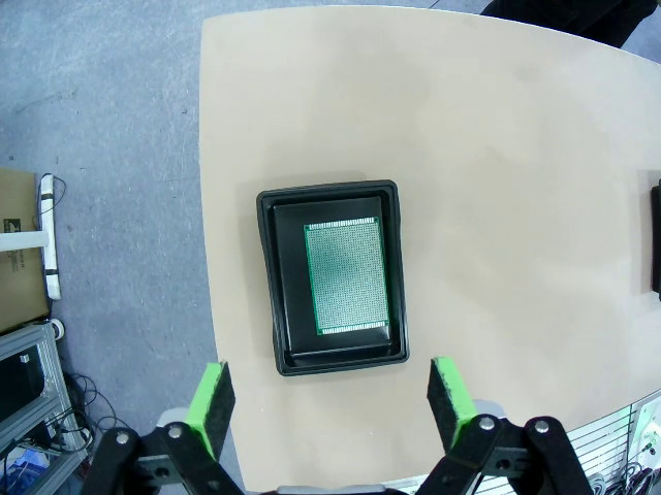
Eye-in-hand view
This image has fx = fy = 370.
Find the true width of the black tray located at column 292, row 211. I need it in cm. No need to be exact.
13 cm
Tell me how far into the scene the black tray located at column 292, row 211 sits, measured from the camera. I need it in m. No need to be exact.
0.38 m
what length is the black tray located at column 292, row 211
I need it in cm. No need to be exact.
19 cm
